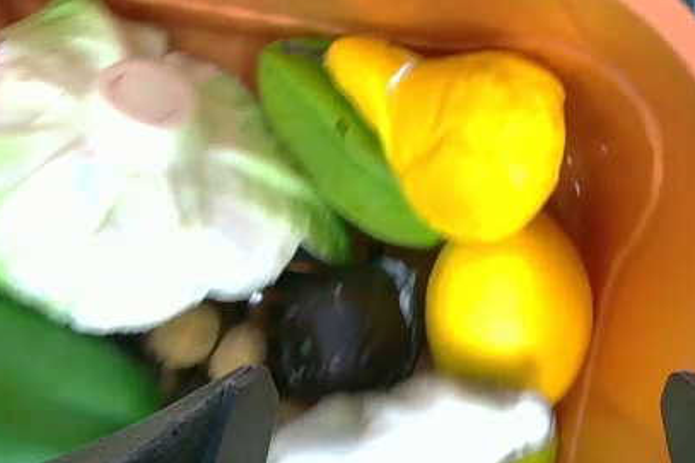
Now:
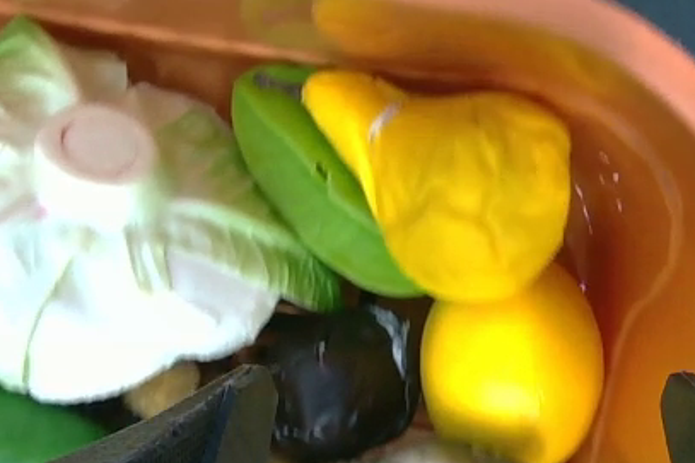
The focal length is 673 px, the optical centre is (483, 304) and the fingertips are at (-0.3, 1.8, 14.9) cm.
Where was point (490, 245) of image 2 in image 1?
[495, 179]
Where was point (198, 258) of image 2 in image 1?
[230, 200]
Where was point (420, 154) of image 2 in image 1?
[434, 99]
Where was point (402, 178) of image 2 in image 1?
[418, 121]
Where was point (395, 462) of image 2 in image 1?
[404, 391]
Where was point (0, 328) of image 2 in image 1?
[50, 258]
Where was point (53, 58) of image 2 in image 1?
[103, 21]
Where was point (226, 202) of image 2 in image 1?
[256, 152]
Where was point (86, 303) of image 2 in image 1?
[128, 235]
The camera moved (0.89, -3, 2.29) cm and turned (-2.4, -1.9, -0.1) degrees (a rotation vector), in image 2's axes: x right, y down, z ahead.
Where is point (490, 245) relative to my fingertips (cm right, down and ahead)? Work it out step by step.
Match in image 1: (495, 179)
Lens distortion: small
Without the rotation = (495, 179) rotated by (2.4, 1.9, 0.1) degrees = (518, 149)
Disparity in y = 149 − 245 = -96 px
Pixels from centre = 149 − 304 = -155 px
Depth = (focal length × move down − pixels from centre × move ahead) / disparity = (673 × (-3) − (-155) × 2.29) / (-96) = (-2019 − (-354.95)) / (-96) = -1664.05 / (-96) = 17.3 cm
Right of the camera = (x − centre x) × depth / focal length = (490 − 483) × 17.3 / 673 = 0.2 cm
Down from the camera = (y − centre y) × depth / focal length = (245 − 304) × 17.3 / 673 = -1.5 cm
From the fingertips = (right, down, depth) − fingertips = (0.2, -1.5, 17.3) − (-0.3, 1.8, 14.9) = (0.5, -3.3, 2.4) cm
Would closing now pinch that exact spot? no
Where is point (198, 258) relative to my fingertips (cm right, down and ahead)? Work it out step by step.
Match in image 1: (230, 200)
Lens distortion: small
Without the rotation = (230, 200) rotated by (2.4, 1.9, 0.1) degrees = (254, 172)
Disparity in y = 172 − 258 = -86 px
Pixels from centre = 172 − 304 = -132 px
Depth = (focal length × move down − pixels from centre × move ahead) / disparity = (673 × (-3) − (-132) × 2.29) / (-86) = (-2019 − (-302.28)) / (-86) = -1716.72 / (-86) = 20.0 cm
Right of the camera = (x − centre x) × depth / focal length = (198 − 483) × 20.0 / 673 = -8.5 cm
Down from the camera = (y − centre y) × depth / focal length = (258 − 304) × 20.0 / 673 = -1.4 cm
From the fingertips = (right, down, depth) − fingertips = (-8.5, -1.4, 20.0) − (-0.3, 1.8, 14.9) = (-8.2, -3.2, 5.1) cm
Would closing now pinch that exact spot? no
